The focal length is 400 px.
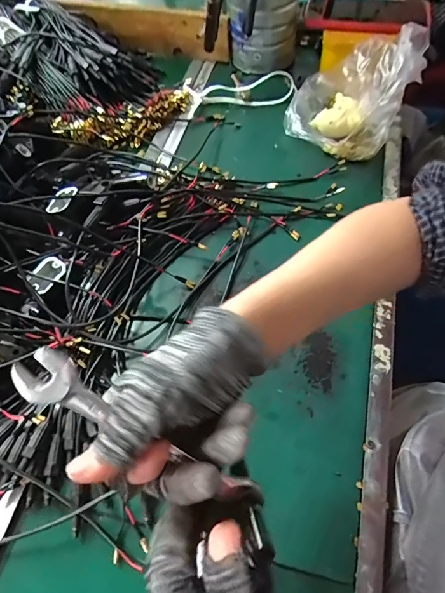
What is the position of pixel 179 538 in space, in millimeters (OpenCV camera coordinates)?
(-22, 123, 204)

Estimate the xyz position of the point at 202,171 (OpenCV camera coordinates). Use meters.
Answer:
(-0.024, -0.151, 0.483)

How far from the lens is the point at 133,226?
441mm

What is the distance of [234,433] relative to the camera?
20.7 centimetres

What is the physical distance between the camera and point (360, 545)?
313 millimetres

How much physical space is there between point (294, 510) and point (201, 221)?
30.4 cm

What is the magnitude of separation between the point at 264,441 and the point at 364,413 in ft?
0.310

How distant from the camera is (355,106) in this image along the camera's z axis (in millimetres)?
520

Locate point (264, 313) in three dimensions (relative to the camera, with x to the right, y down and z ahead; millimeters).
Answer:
(26, 11, 251)

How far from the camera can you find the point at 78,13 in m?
0.615

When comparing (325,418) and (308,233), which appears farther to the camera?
(308,233)

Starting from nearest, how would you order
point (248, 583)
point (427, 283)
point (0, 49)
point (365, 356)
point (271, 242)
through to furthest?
point (248, 583) < point (427, 283) < point (365, 356) < point (271, 242) < point (0, 49)

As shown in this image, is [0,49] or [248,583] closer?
[248,583]

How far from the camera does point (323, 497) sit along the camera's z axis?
0.330 m

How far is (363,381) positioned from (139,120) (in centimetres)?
45.0

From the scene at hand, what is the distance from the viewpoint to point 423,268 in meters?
0.290

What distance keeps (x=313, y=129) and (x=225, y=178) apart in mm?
146

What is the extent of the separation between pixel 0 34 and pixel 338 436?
661 millimetres

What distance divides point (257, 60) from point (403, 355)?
0.478 m

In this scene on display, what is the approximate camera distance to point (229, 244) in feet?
1.505

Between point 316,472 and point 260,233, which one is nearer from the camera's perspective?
point 316,472

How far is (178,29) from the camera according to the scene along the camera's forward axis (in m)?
0.613

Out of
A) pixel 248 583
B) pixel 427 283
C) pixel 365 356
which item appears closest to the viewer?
pixel 248 583
